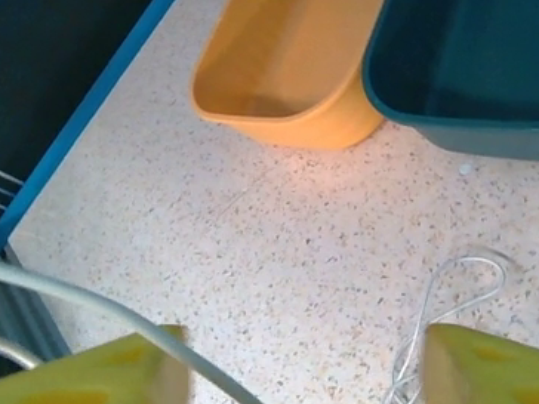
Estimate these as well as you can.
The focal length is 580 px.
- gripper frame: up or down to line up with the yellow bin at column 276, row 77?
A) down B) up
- A
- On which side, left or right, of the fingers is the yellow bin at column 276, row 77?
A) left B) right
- A
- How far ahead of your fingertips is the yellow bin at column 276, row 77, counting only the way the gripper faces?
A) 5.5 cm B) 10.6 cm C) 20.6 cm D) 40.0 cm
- D
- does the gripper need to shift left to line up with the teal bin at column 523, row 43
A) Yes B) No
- B
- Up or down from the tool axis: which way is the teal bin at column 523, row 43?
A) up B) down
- B
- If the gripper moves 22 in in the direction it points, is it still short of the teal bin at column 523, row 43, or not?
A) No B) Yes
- A
